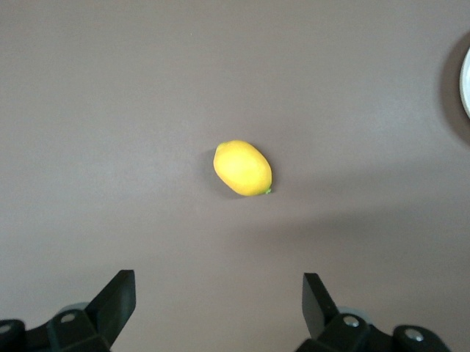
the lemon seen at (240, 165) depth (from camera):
362 mm.
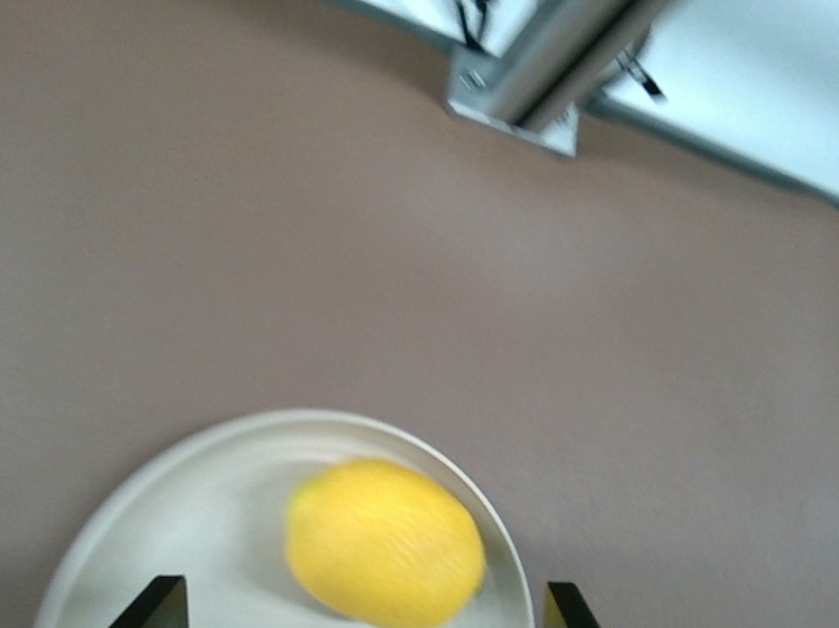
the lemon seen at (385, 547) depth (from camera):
208 mm.
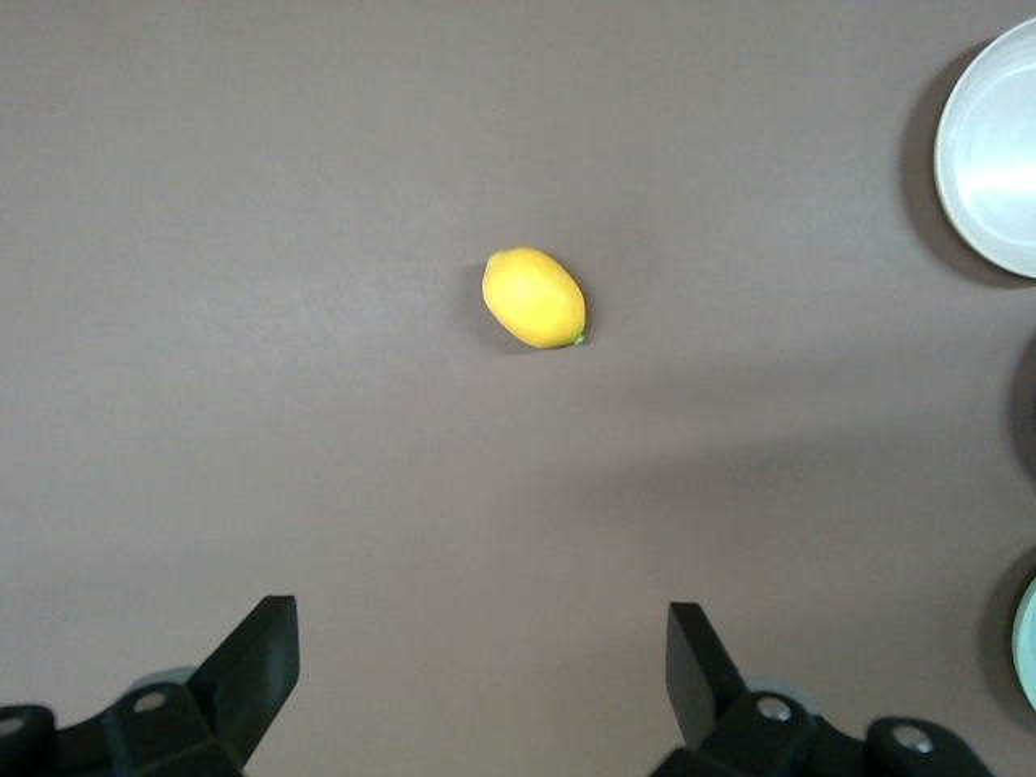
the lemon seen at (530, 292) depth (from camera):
454 mm.
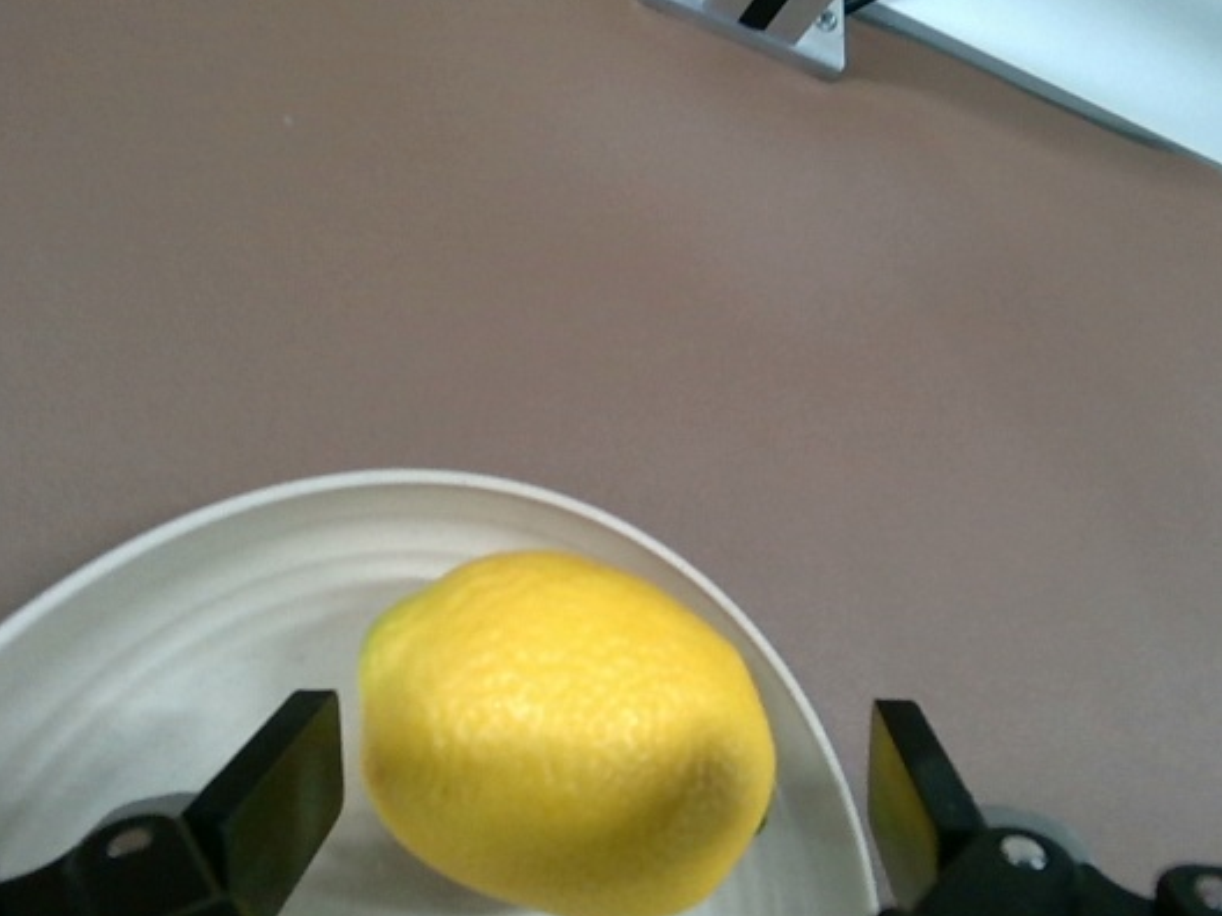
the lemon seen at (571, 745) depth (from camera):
142 mm.
